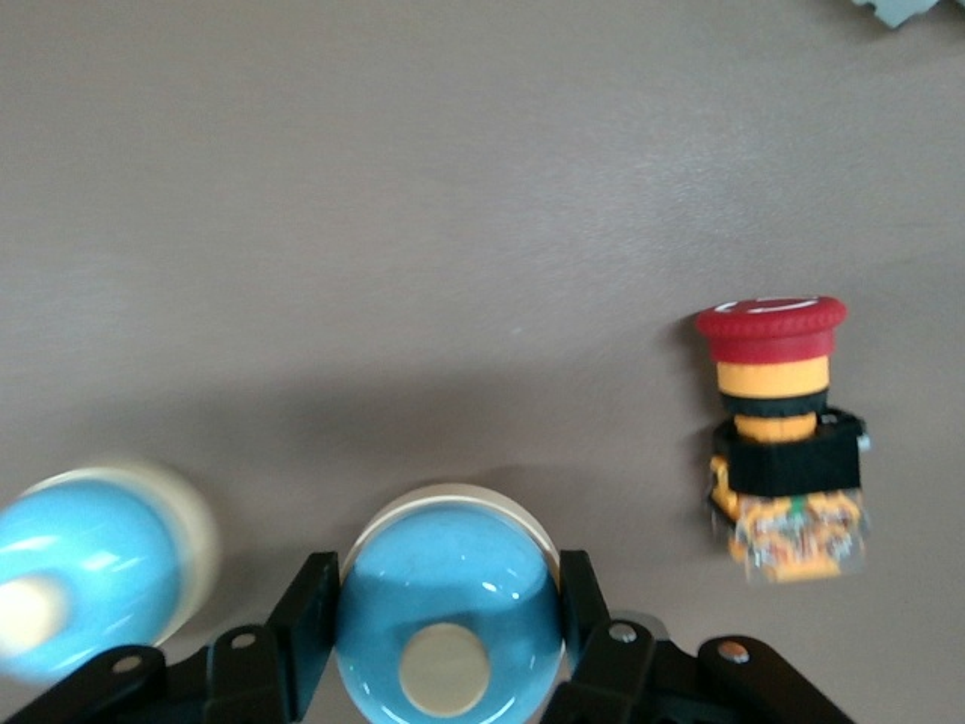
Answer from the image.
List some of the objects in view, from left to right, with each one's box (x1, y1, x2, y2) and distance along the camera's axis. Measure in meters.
1. light blue plastic part: [0, 481, 182, 683]; 0.162 m
2. light blue plastic part: [336, 504, 562, 724]; 0.130 m
3. red emergency stop button: [697, 296, 847, 365]; 0.147 m

